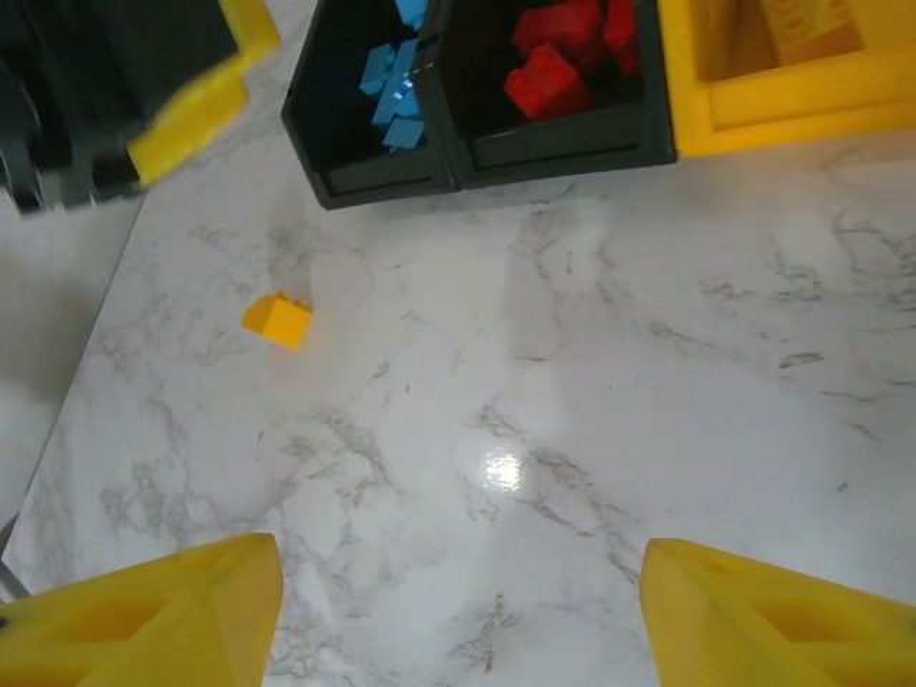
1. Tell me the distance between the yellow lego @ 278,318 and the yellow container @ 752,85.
0.30 m
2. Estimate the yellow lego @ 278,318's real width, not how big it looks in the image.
0.04 m
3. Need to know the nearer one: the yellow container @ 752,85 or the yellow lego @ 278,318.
The yellow container
